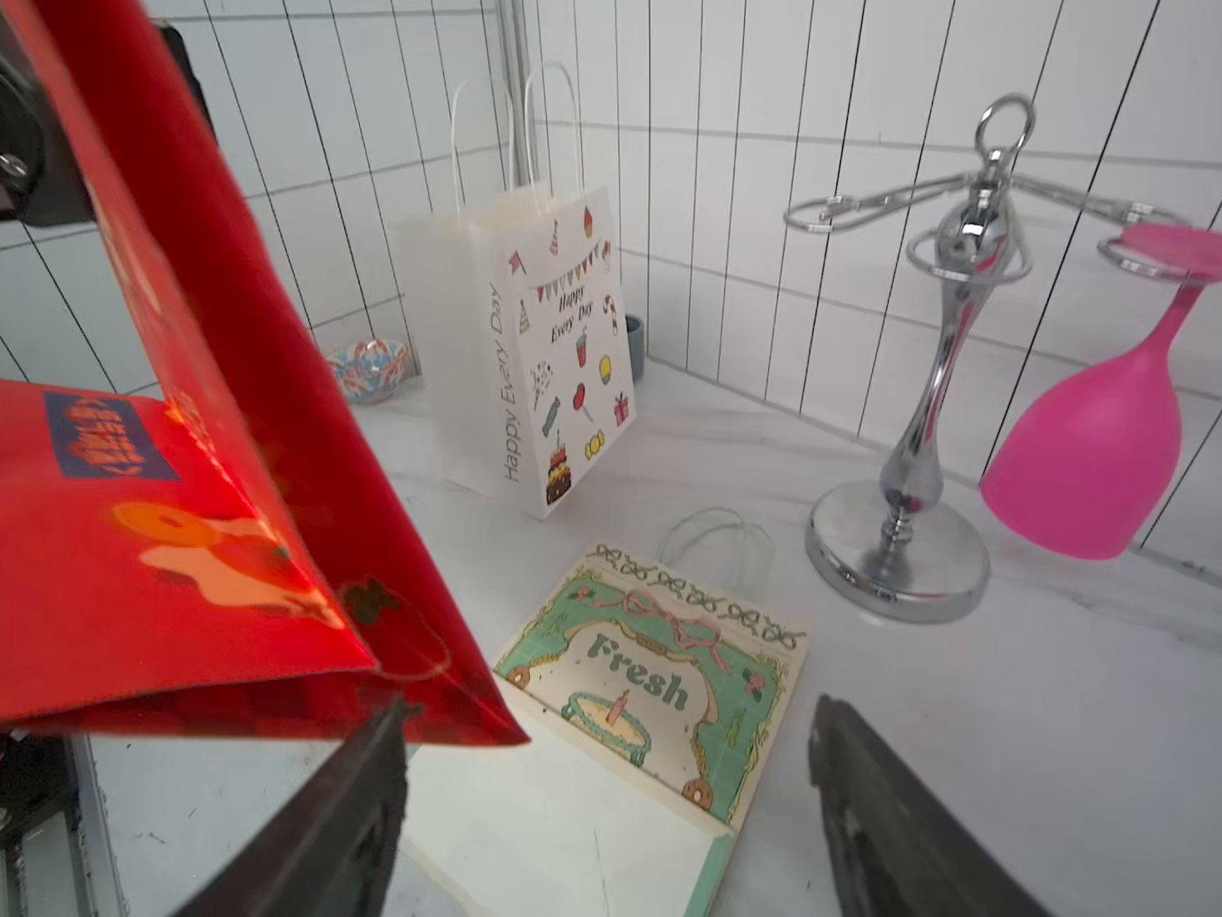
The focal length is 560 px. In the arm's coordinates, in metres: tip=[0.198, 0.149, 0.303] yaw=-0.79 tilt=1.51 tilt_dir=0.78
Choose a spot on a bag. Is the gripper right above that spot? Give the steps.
Bag: pixel (514, 267)
Where the gripper would land: below the image
Error right in the image: about -0.080 m
Error up in the image: about 0.391 m
Image right, in the arm's axes = (cos(yaw), sin(yaw)) = (cos(-0.79), sin(-0.79)) = (0.704, -0.710)
Image up, in the arm's axes = (-sin(yaw), cos(yaw)) = (0.710, 0.704)
Move = error right * image right + error up * image up = -0.080 * (0.704, -0.710) + 0.391 * (0.710, 0.704) = (0.221, 0.332) m
New position = tip + move = (0.198, 0.149) + (0.221, 0.332) = (0.419, 0.481) m
Distance to move = sqrt(0.221^2 + 0.332^2) = 0.399 m
Lined up (within 0.02 m)? 0.399 >= 0.02, so no
